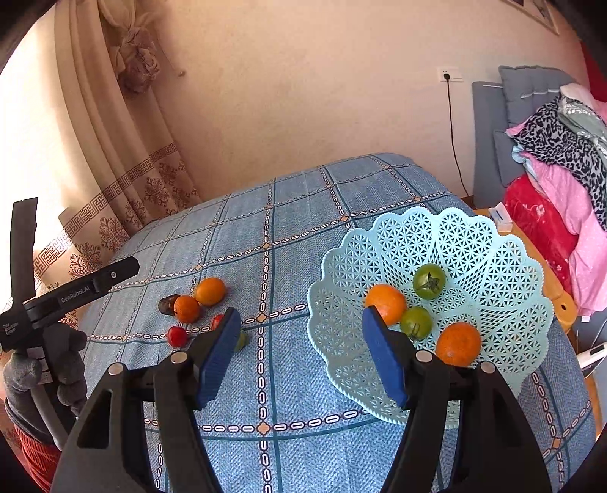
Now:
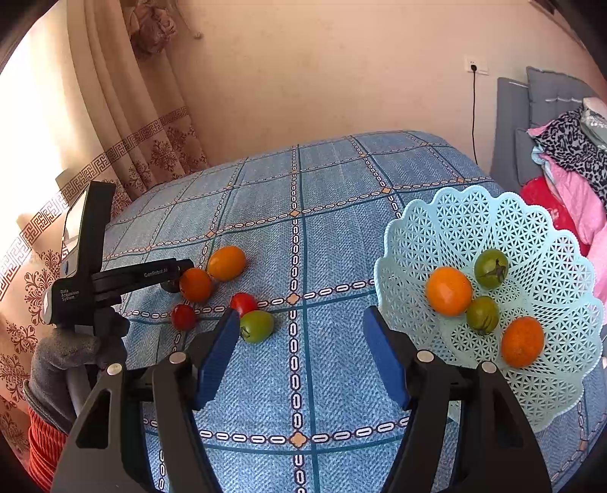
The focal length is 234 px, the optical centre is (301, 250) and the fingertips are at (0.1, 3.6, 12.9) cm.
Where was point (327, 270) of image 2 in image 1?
[289, 293]
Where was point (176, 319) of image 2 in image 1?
[172, 338]
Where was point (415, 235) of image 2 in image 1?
[356, 259]
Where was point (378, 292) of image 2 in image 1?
[310, 309]
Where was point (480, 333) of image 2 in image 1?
[414, 339]
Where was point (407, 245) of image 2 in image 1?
[347, 268]
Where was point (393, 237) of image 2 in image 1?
[331, 263]
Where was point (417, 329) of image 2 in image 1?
[355, 338]
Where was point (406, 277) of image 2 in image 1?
[345, 295]
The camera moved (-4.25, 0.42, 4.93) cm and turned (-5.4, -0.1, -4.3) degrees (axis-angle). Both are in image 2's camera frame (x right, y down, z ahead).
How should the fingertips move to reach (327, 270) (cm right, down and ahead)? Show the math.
Match in image 1: (289, 293)
Lens distortion: small
Corrected for the turn = (289, 293) rotated by (5.4, 0.1, 4.3) degrees = (287, 270)
Disparity in x = 287 - 327 = -40 px
Pixels from centre = 287 - 301 = -14 px
Depth = (focal length × move right - pixels from centre × move ahead) / disparity = (234 × (-4.25) - (-14) × 4.93) / (-40) = (-994.5 - (-69.02)) / (-40) = -925.48 / (-40) = 23.1 cm
Right of the camera = (x - centre x) × depth / focal length = (327 - 301) × 23.1 / 234 = 2.6 cm
Down from the camera = (y - centre y) × depth / focal length = (270 - 250) × 23.1 / 234 = 2.0 cm
Offset = (right, down, depth) - fingertips = (2.6, 2.0, 23.1) - (0.1, 3.6, 12.9) = (2.5, -1.6, 10.2) cm
Between the fingers? no
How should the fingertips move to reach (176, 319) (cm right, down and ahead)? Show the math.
Match in image 1: (172, 338)
Lens distortion: too large to triangulate
Depth by eye ≈ 20.2 cm
Right of the camera ≈ -12.5 cm
Down from the camera ≈ 6.9 cm
Offset = (right, down, depth) - fingertips = (-12.5, 6.9, 20.2) - (0.1, 3.6, 12.9) = (-12.6, 3.3, 7.3) cm
Between the fingers? no
